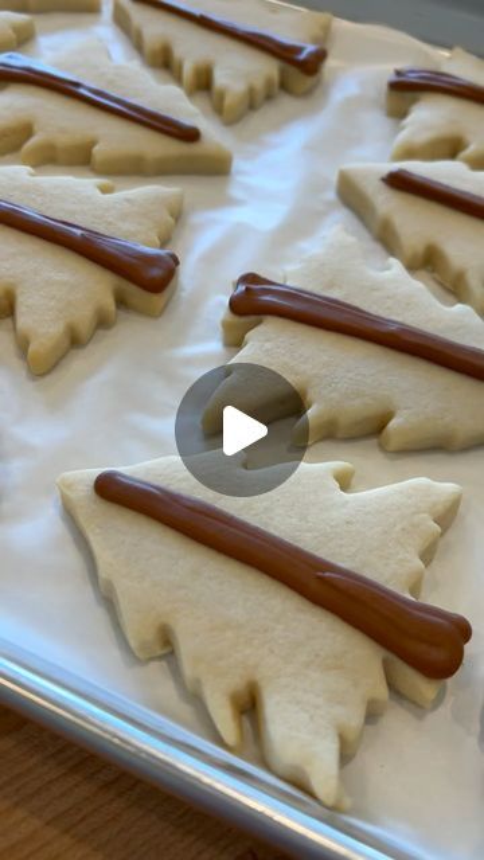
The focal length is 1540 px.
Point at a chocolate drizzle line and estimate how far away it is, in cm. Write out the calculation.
Position in the image: (307, 577)
Edge pixels: (100, 475), (463, 655)
Size in the image = sqrt((463 - 100)**2 + (655 - 475)**2) = 405 px
Real size ~ 7.8 cm
Depth = focal length * real size / size in the image = 1540 * 7.8 / 405 = 29.7 cm
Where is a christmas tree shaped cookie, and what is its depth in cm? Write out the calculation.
Position in the image: (261, 610)
Edge pixels: (59, 485), (447, 675)
Size in the image = sqrt((447 - 59)**2 + (675 - 485)**2) = 432 px
Real size ~ 8.3 cm
Depth = focal length * real size / size in the image = 1540 * 8.3 / 432 = 29.6 cm
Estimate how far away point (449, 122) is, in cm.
41.4
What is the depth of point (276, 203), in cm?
39.7
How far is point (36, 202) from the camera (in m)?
0.371
